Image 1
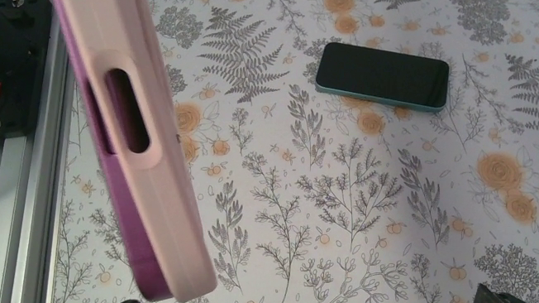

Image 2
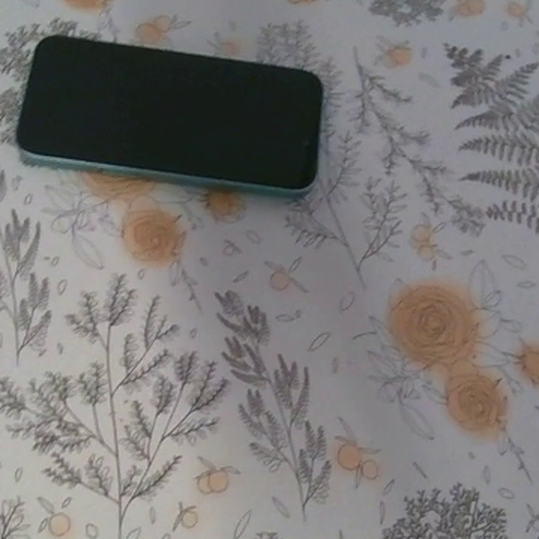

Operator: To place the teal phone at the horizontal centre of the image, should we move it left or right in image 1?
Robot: left
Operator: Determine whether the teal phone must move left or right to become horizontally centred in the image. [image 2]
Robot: right
